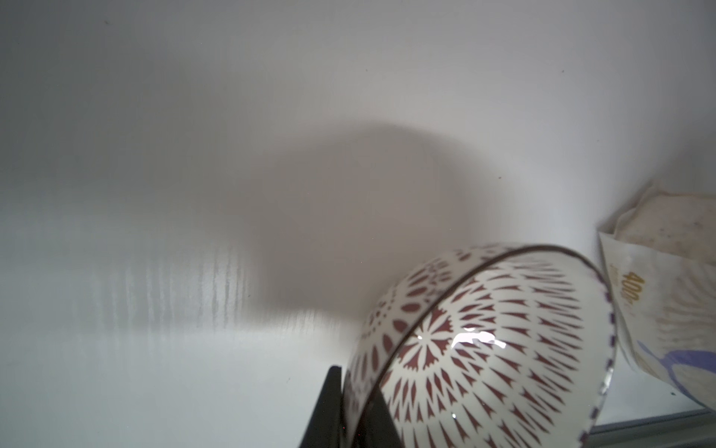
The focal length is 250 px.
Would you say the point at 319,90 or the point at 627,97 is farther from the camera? the point at 627,97
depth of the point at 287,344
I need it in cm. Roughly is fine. 13 cm
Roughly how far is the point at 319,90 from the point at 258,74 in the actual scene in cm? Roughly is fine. 2 cm
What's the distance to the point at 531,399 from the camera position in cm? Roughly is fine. 12 cm
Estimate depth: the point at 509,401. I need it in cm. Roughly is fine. 12 cm
